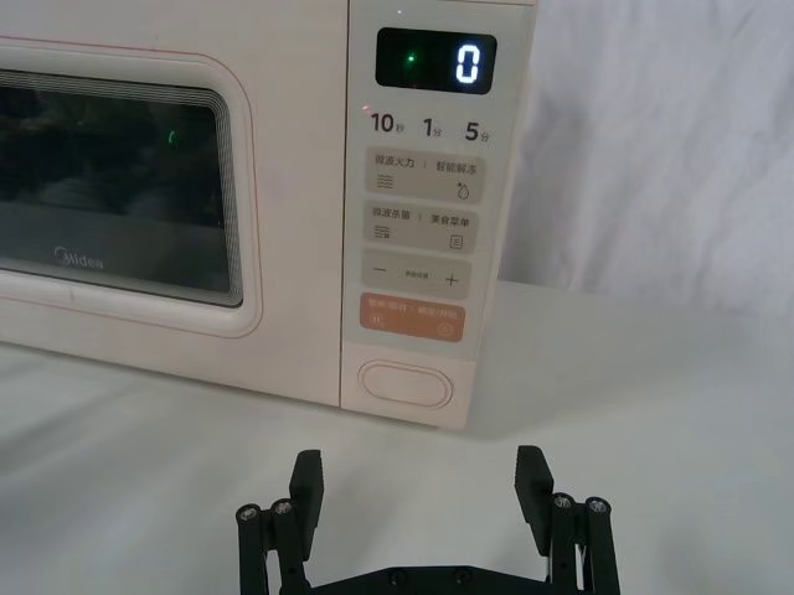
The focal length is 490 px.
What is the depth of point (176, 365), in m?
0.328
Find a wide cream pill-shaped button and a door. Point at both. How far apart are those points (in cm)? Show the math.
Wide cream pill-shaped button: at (406, 383), depth ≈ 29.4 cm
Door: at (125, 186), depth ≈ 27.9 cm
Gap in the image plane ≈ 19.9 cm
Depth gap = 29.4 - 27.9 = 1.5 cm
Total distance = sqrt(gap in the image plane^2 + depth gap^2) = sqrt(19.9^2 + 1.5^2) = 20.0 cm
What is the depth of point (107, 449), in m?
0.286
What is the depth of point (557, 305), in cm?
49.5
